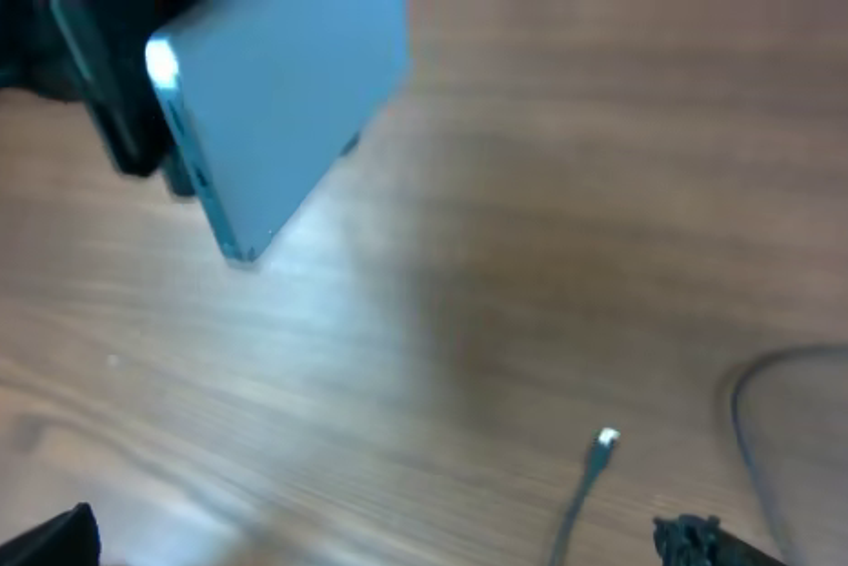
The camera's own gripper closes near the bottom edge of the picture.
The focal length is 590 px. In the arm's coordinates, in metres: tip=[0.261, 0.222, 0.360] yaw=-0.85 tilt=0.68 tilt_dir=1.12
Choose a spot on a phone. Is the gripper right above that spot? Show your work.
Phone: at (288, 110)
Going straight down, the gripper lands at: (533, 459)
Error right in the image ≈ -0.053 m
Error up in the image ≈ 0.122 m
Image right, in the arm's axes = (cos(yaw), sin(yaw)) = (cos(-0.85), sin(-0.85)) = (0.660, -0.751)
Image up, in the arm's axes = (-sin(yaw), cos(yaw)) = (0.751, 0.660)
Move = error right × image right + error up × image up = -0.053 × (0.660, -0.751) + 0.122 × (0.751, 0.660) = (0.057, 0.120) m
Goal = tip + move = (0.261, 0.222) + (0.057, 0.120) = (0.318, 0.342) m
Distance to move = √(0.057² + 0.120²) = 0.133 m
Lined up (within 0.02 m)? 0.133 ≥ 0.02, so no
